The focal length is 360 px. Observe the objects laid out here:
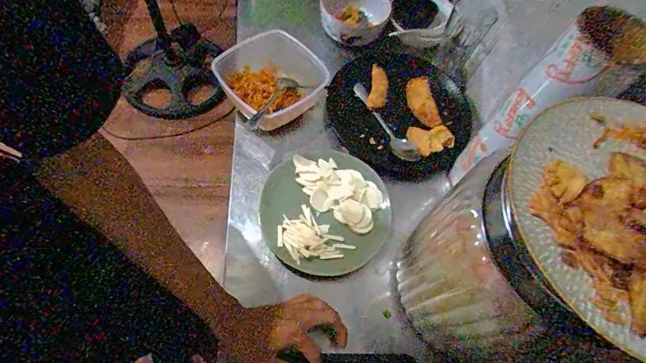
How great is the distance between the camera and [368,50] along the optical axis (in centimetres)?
71.4

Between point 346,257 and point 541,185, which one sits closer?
point 541,185

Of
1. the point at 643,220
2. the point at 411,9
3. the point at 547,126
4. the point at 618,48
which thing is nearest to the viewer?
the point at 643,220

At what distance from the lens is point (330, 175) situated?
576mm

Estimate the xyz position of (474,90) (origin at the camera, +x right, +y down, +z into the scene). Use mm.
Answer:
(308, -185, 721)

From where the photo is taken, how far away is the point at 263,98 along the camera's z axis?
0.634 metres

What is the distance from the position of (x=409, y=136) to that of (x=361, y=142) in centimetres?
9.0

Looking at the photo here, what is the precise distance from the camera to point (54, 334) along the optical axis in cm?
36.0

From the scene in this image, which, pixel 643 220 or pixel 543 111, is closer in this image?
pixel 643 220

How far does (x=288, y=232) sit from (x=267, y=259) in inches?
2.10

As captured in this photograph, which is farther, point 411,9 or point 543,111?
point 411,9

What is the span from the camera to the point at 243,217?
0.571 meters

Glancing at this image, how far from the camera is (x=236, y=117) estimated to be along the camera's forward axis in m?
0.623

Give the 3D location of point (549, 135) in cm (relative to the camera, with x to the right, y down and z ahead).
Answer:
(18.7, -3.8, 29.4)

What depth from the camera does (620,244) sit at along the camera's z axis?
0.244 m

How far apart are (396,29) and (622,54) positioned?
0.438m

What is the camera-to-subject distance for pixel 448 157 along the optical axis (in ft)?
2.005

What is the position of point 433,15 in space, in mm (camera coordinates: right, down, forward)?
(245, -369, 788)

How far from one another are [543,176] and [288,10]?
0.715m

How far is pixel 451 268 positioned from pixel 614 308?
0.186m

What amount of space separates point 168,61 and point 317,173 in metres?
0.317

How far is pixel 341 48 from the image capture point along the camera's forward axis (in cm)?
72.9

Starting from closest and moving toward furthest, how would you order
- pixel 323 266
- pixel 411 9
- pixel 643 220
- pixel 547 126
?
pixel 643 220, pixel 547 126, pixel 323 266, pixel 411 9
